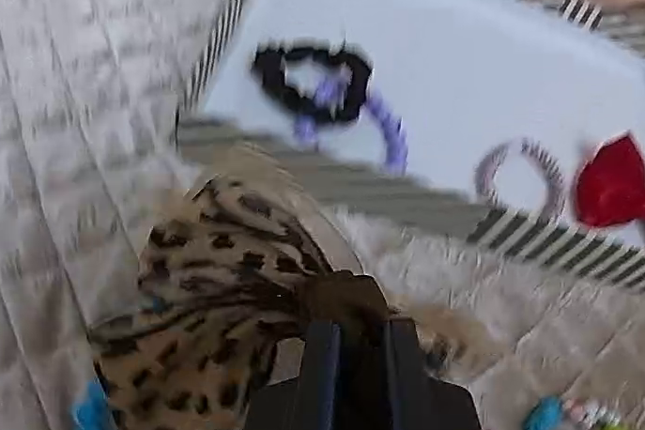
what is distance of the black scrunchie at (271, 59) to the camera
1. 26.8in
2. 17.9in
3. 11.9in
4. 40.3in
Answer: 3
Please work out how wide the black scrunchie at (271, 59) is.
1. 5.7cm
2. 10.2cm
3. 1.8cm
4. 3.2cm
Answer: 1
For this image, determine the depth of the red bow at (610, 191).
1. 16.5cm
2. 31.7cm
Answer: 2
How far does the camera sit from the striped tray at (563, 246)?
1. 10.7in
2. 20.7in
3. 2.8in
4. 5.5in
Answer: 1
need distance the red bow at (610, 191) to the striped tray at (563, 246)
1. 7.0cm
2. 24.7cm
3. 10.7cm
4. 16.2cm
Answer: 1
